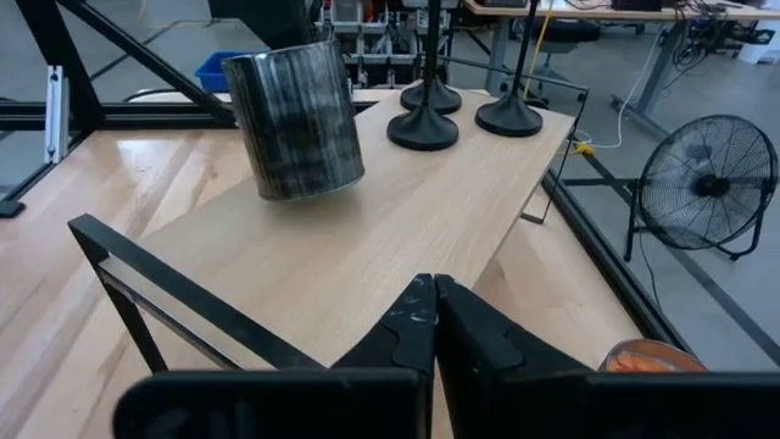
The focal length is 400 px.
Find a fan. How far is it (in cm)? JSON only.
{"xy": [702, 189], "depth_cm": 156.3}
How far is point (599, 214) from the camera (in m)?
2.032
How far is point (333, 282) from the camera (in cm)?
23.9
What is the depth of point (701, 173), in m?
1.559
